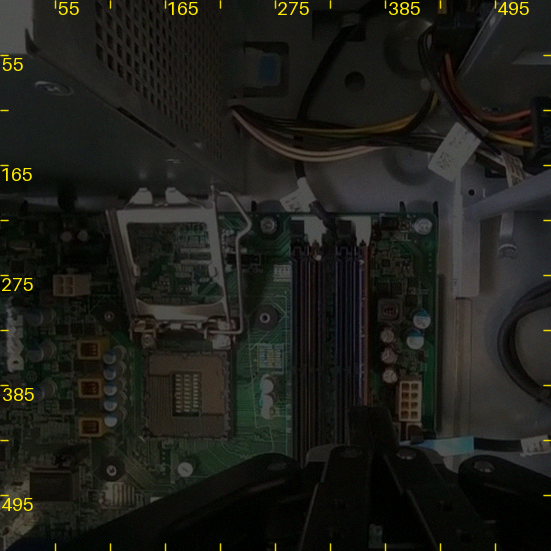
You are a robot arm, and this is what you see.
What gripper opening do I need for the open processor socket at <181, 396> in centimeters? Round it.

4 centimetres.

